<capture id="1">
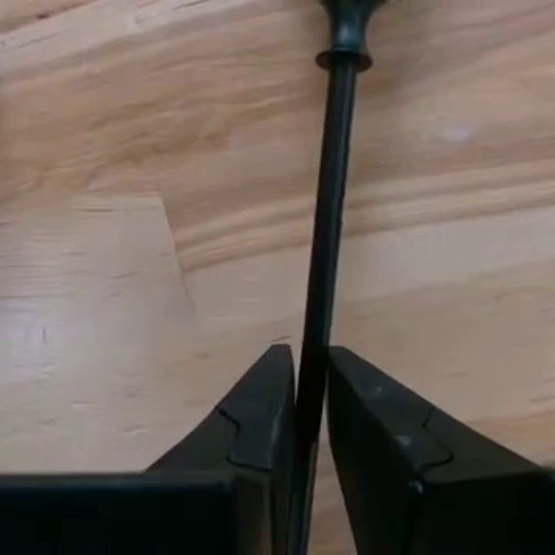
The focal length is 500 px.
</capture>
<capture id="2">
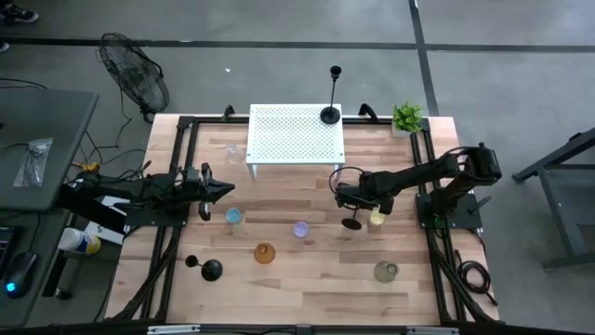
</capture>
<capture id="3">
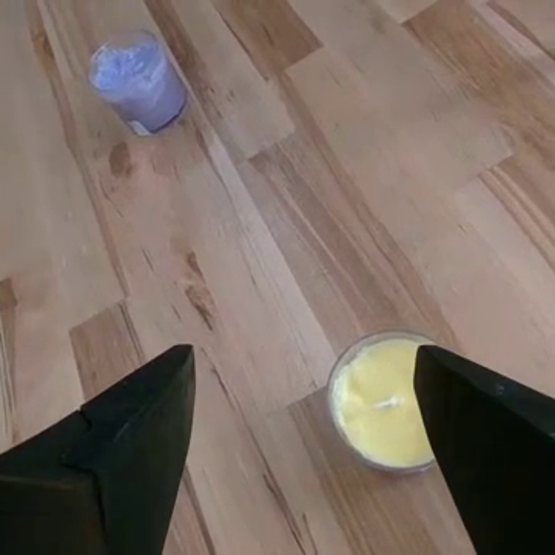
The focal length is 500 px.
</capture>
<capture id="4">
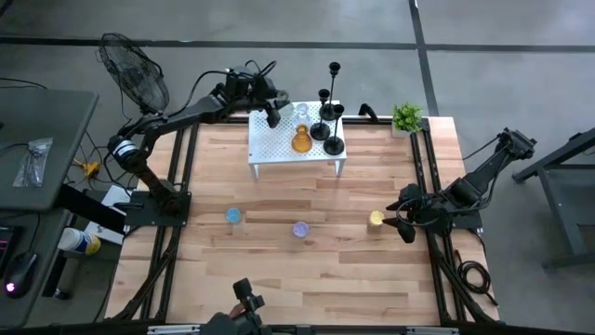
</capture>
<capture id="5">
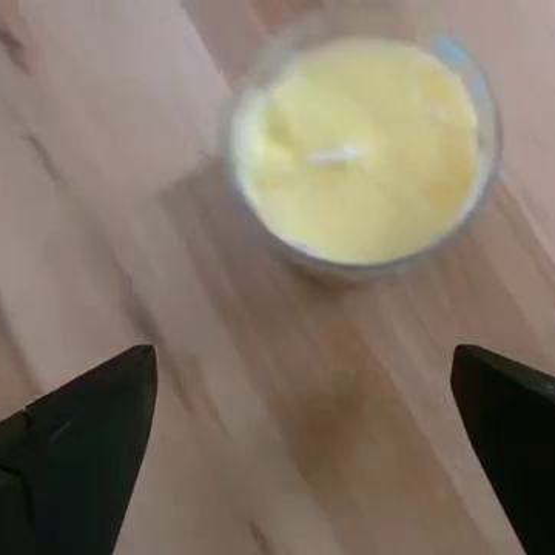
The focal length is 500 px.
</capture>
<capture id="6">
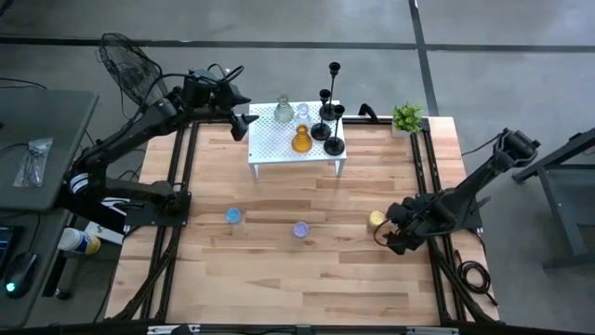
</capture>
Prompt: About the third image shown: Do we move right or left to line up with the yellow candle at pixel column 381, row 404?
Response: Right

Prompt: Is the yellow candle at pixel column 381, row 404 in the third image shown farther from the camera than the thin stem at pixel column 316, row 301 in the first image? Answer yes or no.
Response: Yes

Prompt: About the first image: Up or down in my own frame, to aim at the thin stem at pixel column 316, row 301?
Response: Up

